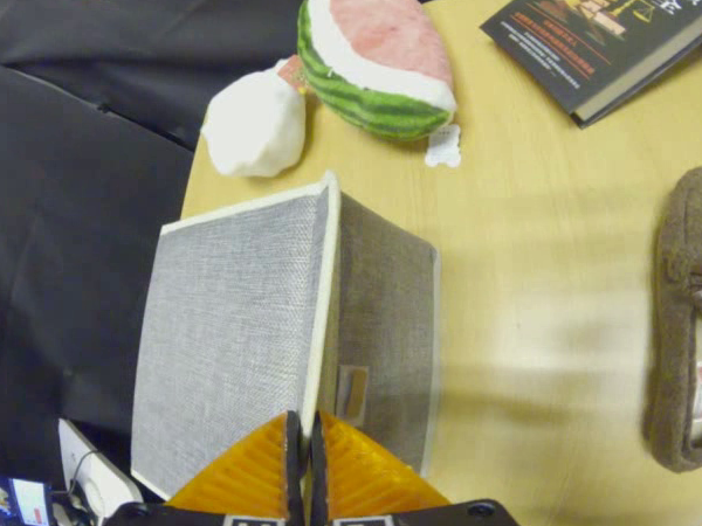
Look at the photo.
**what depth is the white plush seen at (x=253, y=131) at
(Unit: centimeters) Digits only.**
41.1

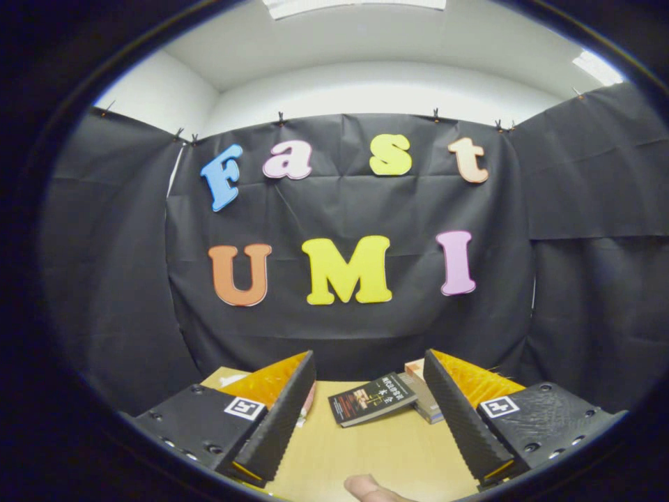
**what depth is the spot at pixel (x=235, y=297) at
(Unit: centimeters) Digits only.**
94.1

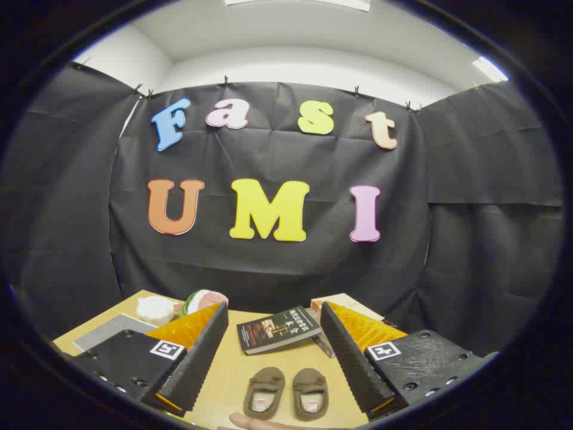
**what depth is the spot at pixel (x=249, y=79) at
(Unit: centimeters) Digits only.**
91.2

